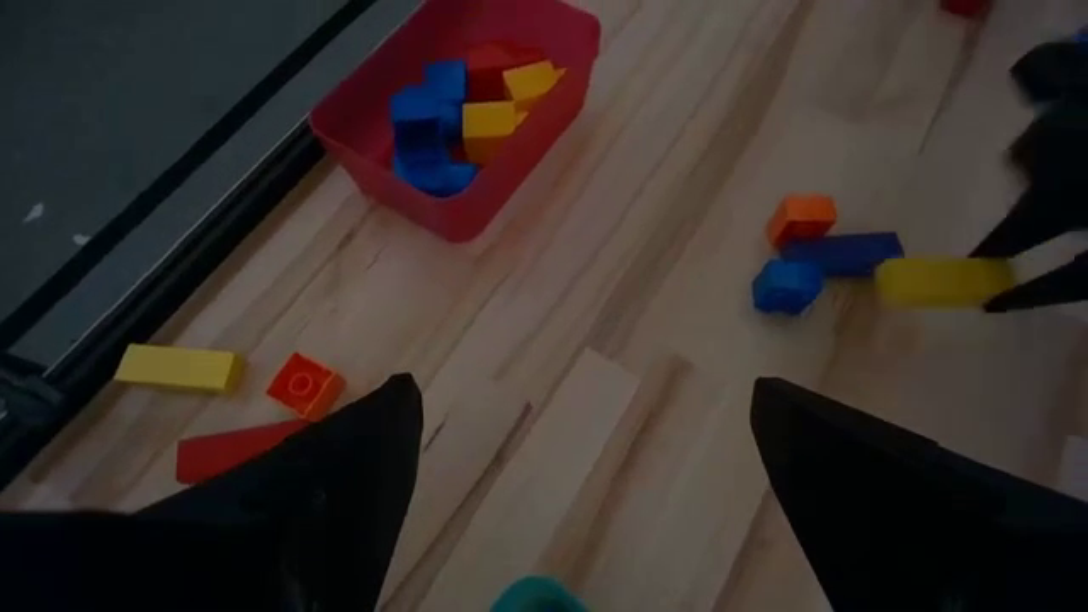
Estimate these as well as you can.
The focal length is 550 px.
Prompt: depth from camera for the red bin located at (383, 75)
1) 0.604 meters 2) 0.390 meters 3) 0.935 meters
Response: 2

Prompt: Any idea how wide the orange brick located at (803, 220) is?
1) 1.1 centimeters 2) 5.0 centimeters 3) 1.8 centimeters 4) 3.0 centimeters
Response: 4

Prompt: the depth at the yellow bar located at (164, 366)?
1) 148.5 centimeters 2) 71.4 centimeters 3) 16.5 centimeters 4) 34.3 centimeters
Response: 4

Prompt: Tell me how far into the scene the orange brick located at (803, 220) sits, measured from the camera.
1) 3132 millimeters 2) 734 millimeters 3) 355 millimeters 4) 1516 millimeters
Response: 3

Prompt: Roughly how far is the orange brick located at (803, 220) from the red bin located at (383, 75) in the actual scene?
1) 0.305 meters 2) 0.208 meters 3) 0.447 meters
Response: 1

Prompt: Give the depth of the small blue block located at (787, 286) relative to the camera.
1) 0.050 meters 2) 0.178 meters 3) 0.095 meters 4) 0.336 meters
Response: 4

